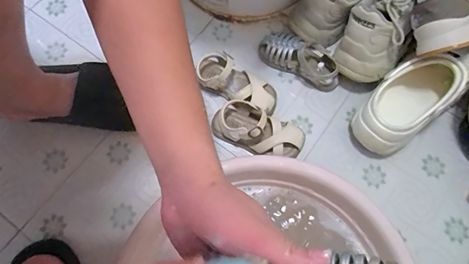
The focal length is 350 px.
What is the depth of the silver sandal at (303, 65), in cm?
63.3
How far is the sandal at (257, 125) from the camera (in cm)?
58.0
